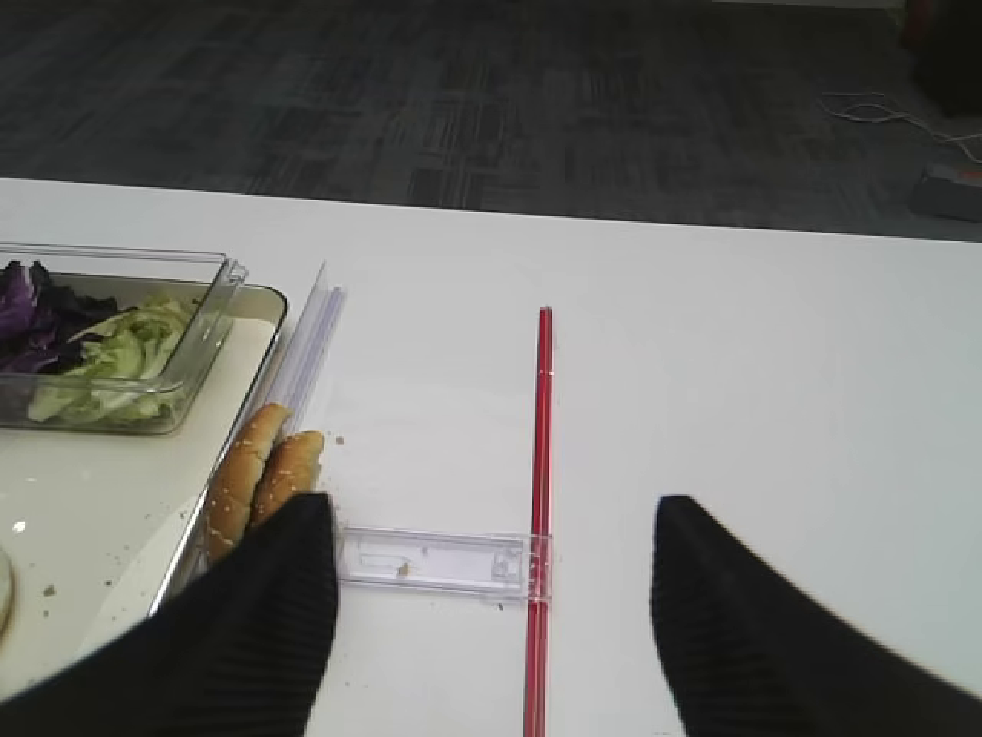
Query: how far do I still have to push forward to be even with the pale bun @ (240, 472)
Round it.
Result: 20 cm
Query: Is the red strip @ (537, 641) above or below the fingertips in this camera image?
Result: Below
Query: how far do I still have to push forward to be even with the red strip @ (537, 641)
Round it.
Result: 20 cm
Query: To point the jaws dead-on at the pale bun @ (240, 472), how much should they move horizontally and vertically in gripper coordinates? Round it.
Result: 11 cm left, 11 cm down
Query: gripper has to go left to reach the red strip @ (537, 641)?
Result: No
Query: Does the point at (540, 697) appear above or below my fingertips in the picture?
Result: Below
